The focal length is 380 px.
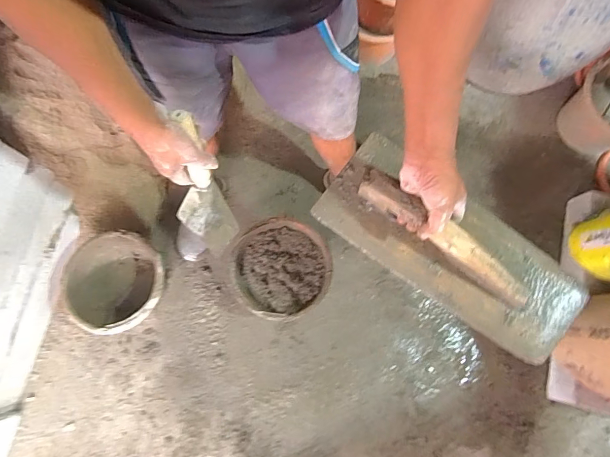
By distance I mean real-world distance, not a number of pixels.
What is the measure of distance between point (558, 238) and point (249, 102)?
106.2 cm

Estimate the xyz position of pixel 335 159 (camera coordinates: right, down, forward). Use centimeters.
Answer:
(7.5, -16.9, 91.7)

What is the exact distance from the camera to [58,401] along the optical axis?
102.3 centimetres

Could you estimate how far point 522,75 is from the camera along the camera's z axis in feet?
3.613

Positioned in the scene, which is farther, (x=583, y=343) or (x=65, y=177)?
(x=65, y=177)

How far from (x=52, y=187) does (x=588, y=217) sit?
1.429m

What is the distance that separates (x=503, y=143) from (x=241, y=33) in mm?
1064

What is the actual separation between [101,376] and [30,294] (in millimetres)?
289

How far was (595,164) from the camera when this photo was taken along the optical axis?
1190 millimetres

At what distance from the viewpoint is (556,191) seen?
1227 mm

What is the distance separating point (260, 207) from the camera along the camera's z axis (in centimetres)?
116.5

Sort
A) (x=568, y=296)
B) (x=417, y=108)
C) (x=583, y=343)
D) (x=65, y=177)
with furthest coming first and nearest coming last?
(x=65, y=177)
(x=583, y=343)
(x=568, y=296)
(x=417, y=108)

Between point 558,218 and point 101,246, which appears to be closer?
point 101,246

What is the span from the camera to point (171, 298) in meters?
1.098

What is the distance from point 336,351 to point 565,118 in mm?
1040

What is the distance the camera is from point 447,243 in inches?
20.13

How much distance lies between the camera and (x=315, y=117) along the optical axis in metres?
0.709

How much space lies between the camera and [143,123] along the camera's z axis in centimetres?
44.8

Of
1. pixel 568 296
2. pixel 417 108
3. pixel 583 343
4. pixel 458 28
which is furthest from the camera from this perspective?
pixel 583 343

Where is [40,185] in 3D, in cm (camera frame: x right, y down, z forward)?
(-64.7, -10.5, 92.2)

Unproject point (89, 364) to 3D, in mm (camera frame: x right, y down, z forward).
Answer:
(-603, 380, 1051)

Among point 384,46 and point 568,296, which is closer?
point 568,296

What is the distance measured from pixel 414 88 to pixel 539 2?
2.414 ft
